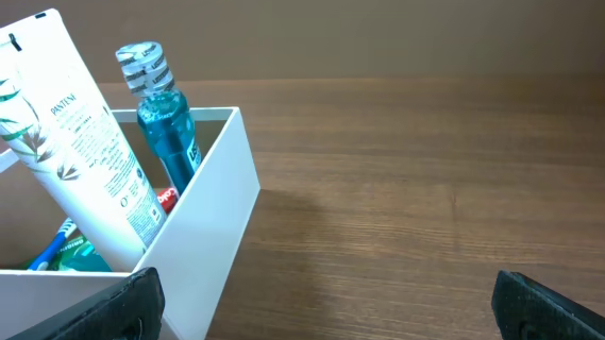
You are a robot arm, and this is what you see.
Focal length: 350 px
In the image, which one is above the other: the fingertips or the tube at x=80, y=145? In the image, the tube at x=80, y=145 is above the fingertips.
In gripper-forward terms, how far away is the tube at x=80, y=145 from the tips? Approx. 10.4 centimeters.
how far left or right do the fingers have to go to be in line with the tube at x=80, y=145 14.4 centimeters left, more or less.
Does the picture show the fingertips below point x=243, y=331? No.
